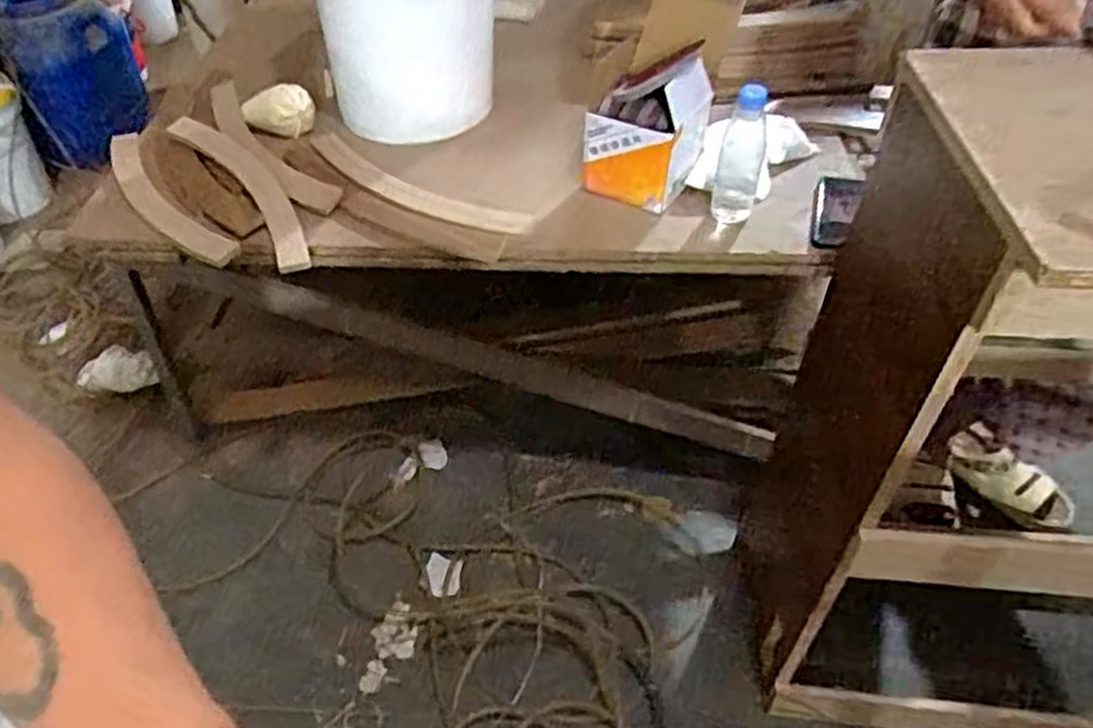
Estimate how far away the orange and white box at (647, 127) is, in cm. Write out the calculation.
Edges: (656, 62), (656, 213)
True size ≈ 21.6 cm
Size in the image = 213 − 62 = 151 px
Focal length ≈ 780 px
Depth = focal length × true size ÷ size in the image = 780 × 21.6 ÷ 151 = 111.6 cm
